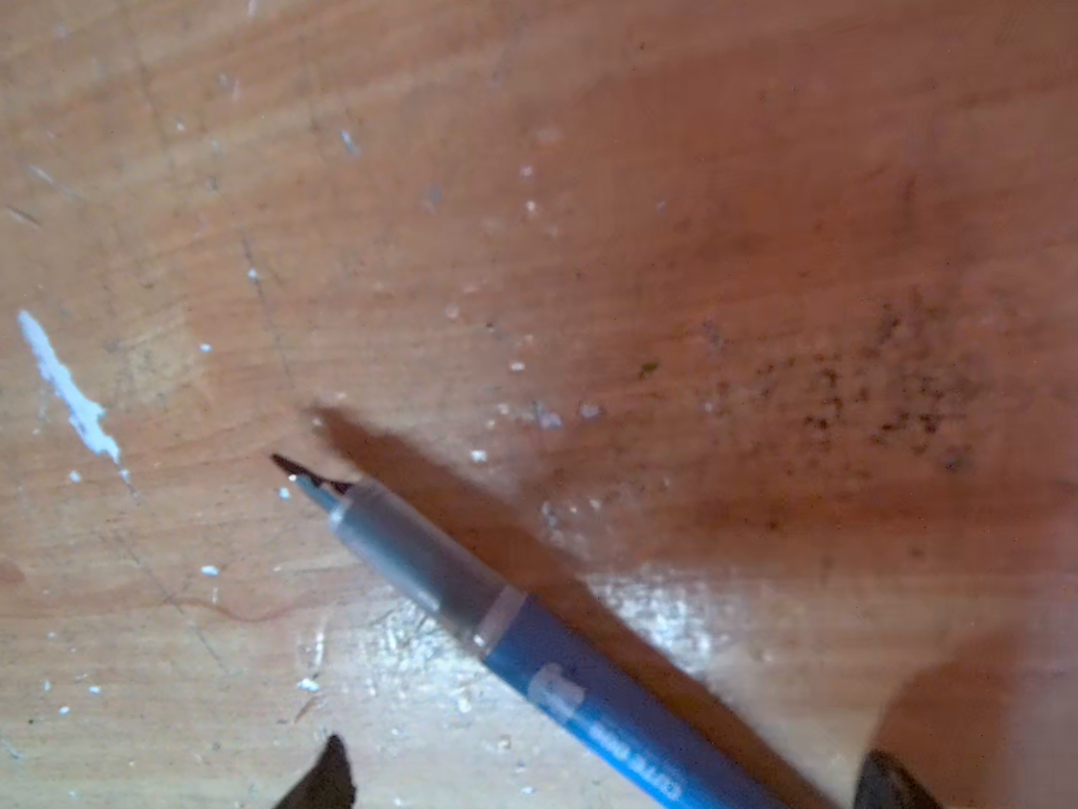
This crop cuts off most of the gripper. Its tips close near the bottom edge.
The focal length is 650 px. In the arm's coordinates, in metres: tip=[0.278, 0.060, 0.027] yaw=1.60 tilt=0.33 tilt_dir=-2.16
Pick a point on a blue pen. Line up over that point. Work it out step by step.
Blue pen: pixel (603, 710)
Where the gripper would land: (603, 770)
Error right in the image ~ -0.001 m
Error up in the image ~ 0.009 m
Image right, in the arm's axes = (cos(yaw), sin(yaw)) = (cos(1.60), sin(1.60)) = (-0.029, 1.000)
Image up, in the arm's axes = (-sin(yaw), cos(yaw)) = (-1.000, -0.029)
Move = error right * image right + error up * image up = -0.001 * (-0.029, 1.000) + 0.009 * (-1.000, -0.029) = (-0.009, -0.001) m
Goal = tip + move = (0.278, 0.060) + (-0.009, -0.001) = (0.269, 0.059) m
Distance to move = sqrt((-0.009)**2 + (-0.001)**2) = 0.009 m
Lined up before moving (within 0.02 m)? 0.009 < 0.02, so yes
